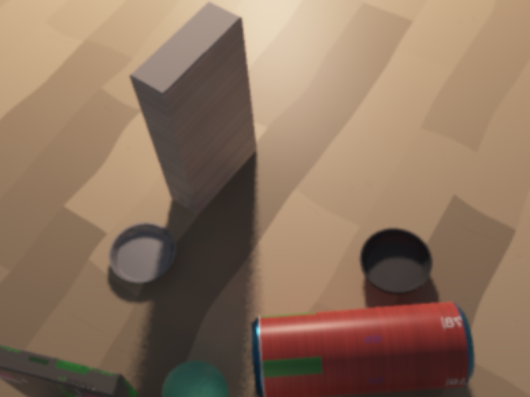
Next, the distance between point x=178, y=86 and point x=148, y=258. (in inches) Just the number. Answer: 5.9
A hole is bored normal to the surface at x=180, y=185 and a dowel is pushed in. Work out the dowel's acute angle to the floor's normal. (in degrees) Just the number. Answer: 90
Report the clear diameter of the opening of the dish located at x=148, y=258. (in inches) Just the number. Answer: 1.9
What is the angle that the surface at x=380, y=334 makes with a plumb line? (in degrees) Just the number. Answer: 88
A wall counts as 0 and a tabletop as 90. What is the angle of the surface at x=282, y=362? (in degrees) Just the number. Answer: 65
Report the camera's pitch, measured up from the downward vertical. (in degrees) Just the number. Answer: 32
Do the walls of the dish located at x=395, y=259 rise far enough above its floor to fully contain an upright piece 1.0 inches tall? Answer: No.
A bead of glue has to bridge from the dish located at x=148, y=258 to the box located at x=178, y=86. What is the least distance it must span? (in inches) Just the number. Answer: 1.0
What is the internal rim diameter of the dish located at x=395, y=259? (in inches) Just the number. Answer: 1.9
